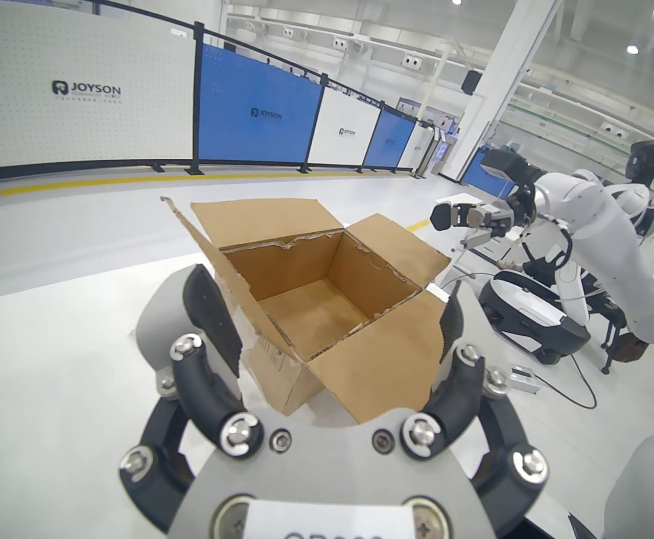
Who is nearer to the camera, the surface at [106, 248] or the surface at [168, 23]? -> The surface at [106, 248]
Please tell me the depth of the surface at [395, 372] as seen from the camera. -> 32 cm
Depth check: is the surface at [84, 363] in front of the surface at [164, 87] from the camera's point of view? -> Yes
